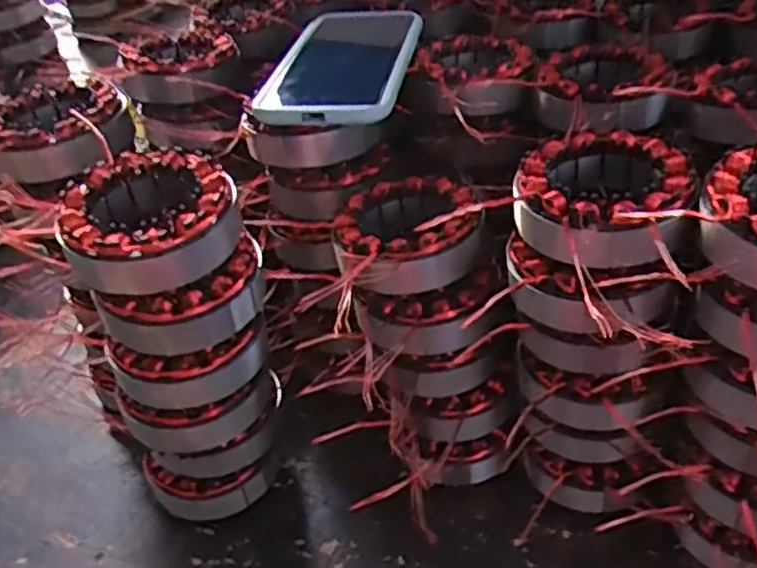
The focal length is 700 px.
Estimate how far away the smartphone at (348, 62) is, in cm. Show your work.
Edge pixels: (251, 114), (422, 20)
Real span across the line of sight ~ 12.9 cm
Span in pixels = sqrt((422 - 251)**2 + (114 - 20)**2) = 195 px
Depth = focal length * real span / span in pixels = 700 * 12.9 / 195 = 46.3 cm
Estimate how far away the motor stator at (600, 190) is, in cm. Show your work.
Edge pixels: (512, 190), (698, 190)
Real span across the line of sight ~ 9.3 cm
Span in pixels = 698 - 512 = 186 px
Depth = focal length * real span / span in pixels = 700 * 9.3 / 186 = 35.0 cm
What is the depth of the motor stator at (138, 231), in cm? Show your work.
Edge pixels: (55, 223), (242, 221)
Real span across the line of sight ~ 9.7 cm
Span in pixels = sqrt((242 - 55)**2 + (223 - 221)**2) = 187 px
Depth = focal length * real span / span in pixels = 700 * 9.7 / 187 = 36.3 cm
